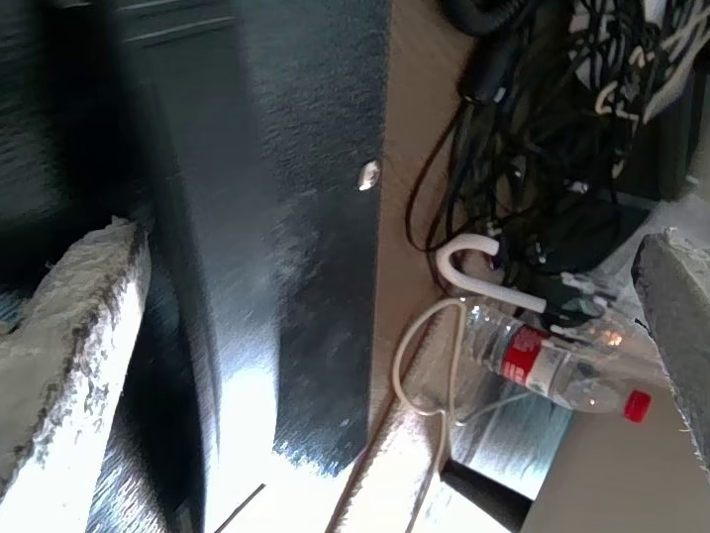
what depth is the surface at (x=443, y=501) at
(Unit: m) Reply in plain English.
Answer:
The surface at (x=443, y=501) sits 0.883 m from the camera.
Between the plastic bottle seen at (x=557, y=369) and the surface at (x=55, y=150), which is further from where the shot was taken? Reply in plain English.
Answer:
Of the surface at (x=55, y=150) and the plastic bottle seen at (x=557, y=369), the one sitting further away is the plastic bottle seen at (x=557, y=369).
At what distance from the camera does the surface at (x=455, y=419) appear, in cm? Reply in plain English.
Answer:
In camera coordinates, the surface at (x=455, y=419) has a depth of 82.1 cm.
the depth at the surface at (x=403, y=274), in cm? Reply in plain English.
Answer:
Relative to the camera, the surface at (x=403, y=274) sits at a depth of 57.9 cm.
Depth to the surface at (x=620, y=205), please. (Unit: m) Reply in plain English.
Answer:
The estimated depth of the surface at (x=620, y=205) from the camera is 0.644 m.
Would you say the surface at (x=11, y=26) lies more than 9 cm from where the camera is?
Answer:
yes
